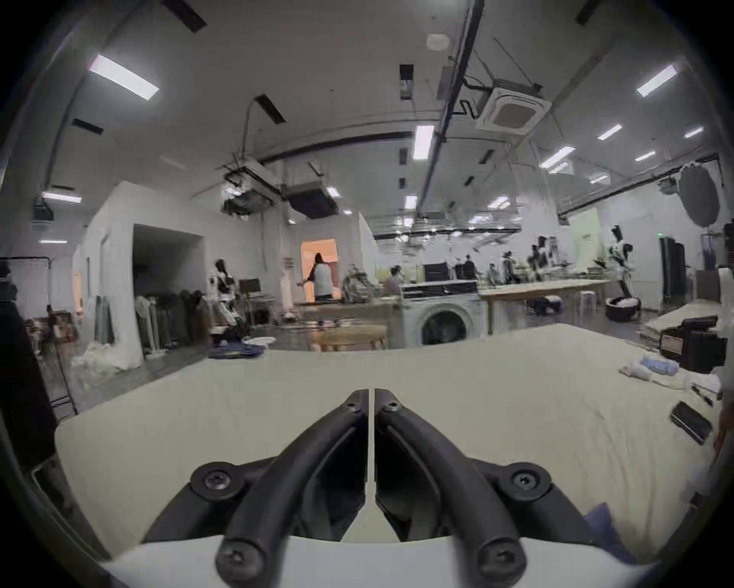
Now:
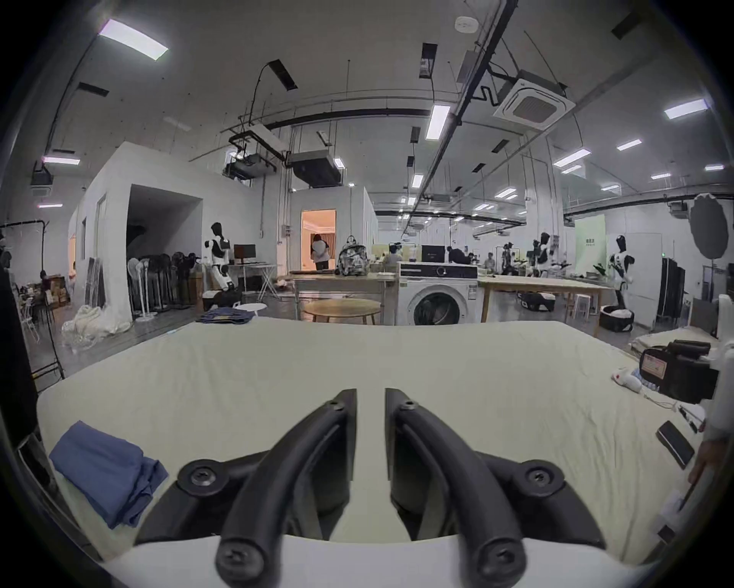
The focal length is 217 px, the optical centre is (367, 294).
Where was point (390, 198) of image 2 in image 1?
[387, 221]
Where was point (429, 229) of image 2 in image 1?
[428, 247]
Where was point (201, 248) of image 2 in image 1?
[206, 285]
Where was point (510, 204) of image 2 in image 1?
[504, 212]
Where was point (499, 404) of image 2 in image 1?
[504, 410]
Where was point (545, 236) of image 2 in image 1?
[542, 239]
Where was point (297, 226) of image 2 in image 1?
[298, 258]
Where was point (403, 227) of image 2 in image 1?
[403, 249]
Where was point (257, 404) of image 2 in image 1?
[273, 430]
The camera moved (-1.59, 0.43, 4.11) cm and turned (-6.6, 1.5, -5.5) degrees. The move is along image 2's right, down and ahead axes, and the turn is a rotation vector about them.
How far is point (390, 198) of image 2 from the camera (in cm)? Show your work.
Same point in image 1: (387, 221)
Lens distortion: small
Corrected for the turn = (387, 221) rotated by (6.6, -1.5, 5.5) degrees = (391, 194)
Shift in y = 194 - 198 = -4 px, too small to triangulate
Depth ≈ 839.0 cm
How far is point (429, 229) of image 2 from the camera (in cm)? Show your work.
Same point in image 1: (428, 247)
Lens distortion: small
Corrected for the turn = (428, 247) rotated by (6.6, -1.5, 5.5) degrees = (429, 227)
Shift in y = 227 - 229 = -2 px, too small to triangulate
Depth ≈ 816.9 cm
